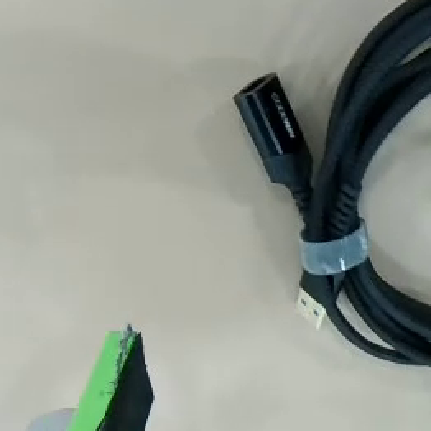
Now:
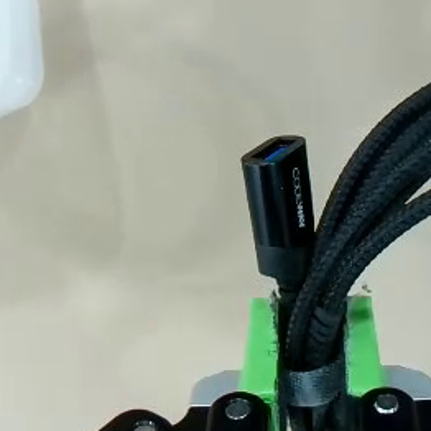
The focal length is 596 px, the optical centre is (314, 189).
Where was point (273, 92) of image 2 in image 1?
out of view
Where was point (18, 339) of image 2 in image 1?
out of view
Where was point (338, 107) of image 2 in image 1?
out of view
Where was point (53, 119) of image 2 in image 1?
out of view
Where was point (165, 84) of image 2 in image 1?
out of view
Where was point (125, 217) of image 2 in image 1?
out of view
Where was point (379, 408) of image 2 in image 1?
on the gripper
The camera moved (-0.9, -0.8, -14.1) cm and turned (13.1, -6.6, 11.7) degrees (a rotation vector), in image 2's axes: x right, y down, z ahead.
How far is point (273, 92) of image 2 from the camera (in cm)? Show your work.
Same point in image 1: out of view, so can't triangulate
Depth ~ 32.2 cm
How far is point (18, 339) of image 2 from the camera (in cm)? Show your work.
Same point in image 1: out of view, so can't triangulate
Depth ~ 32.2 cm
